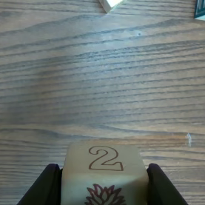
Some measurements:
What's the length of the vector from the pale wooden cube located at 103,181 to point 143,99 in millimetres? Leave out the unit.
202

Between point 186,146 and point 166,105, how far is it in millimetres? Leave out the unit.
57

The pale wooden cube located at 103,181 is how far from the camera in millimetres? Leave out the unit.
80

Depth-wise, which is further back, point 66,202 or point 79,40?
point 79,40

